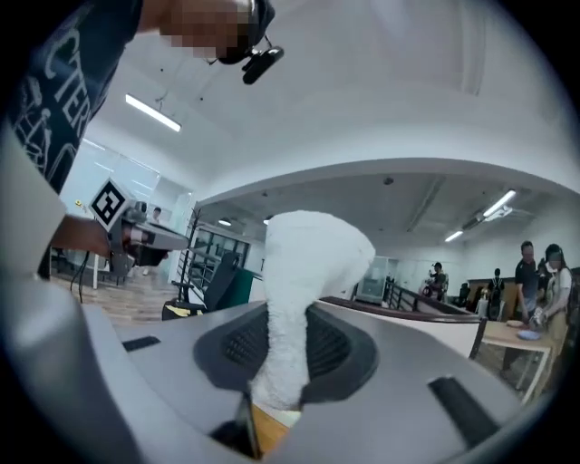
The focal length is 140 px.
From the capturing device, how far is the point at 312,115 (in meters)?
1.590

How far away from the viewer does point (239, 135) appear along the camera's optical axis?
94.64 inches

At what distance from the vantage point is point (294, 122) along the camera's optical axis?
173.1 cm

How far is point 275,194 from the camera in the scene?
11.760ft

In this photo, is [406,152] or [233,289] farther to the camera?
[233,289]

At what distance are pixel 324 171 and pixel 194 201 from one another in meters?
3.074

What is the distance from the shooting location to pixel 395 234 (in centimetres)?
383.9

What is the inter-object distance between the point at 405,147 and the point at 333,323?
1.466 meters

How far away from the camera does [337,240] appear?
0.355 feet

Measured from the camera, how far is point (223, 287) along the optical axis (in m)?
1.252

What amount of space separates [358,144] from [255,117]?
1.961 meters

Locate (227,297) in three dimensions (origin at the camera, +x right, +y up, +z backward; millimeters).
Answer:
(-688, -725, -1339)

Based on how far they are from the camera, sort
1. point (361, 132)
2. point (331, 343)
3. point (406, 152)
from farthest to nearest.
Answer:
point (361, 132), point (406, 152), point (331, 343)

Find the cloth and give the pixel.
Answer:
(304,298)

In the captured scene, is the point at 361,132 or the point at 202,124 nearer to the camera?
the point at 361,132

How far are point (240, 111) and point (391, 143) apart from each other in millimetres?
2416

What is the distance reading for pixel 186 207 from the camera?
9.157 ft

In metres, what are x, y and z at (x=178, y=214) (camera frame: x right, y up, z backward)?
(-2.850, 0.438, -2.879)
